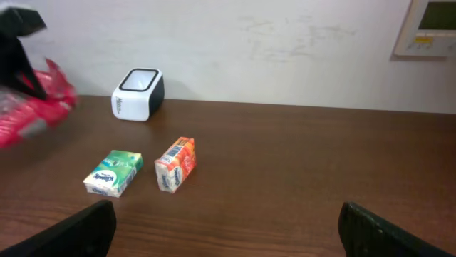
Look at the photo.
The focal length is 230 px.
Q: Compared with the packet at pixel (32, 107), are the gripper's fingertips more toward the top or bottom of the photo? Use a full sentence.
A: The gripper's fingertips are nearer the bottom of the photo than the packet at pixel (32, 107).
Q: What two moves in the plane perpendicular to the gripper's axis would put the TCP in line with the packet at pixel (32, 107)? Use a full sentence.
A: To line the gripper up with the packet at pixel (32, 107) in its own frame, it should move 25.4 cm left and 2.9 cm down.
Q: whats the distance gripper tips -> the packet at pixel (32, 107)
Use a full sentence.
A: The gap from the gripper tips to the packet at pixel (32, 107) is around 33.0 cm.
